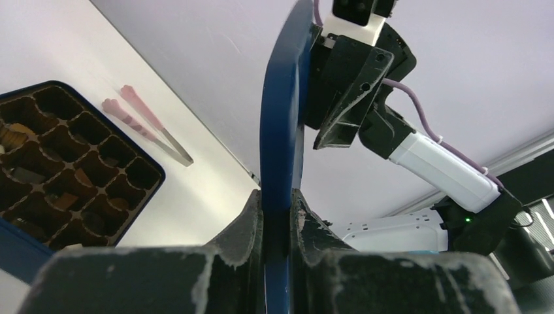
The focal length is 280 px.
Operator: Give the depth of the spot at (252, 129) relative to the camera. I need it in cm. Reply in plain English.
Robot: 77.6 centimetres.
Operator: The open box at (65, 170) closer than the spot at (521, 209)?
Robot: Yes.
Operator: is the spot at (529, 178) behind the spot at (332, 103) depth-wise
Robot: Yes.
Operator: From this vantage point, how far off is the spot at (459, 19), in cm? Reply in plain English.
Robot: About 61.8 centimetres.
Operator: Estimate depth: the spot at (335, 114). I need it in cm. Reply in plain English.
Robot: Looks like 25.2 centimetres.
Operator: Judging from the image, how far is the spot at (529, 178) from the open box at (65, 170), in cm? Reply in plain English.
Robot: Approximately 103.6 centimetres.
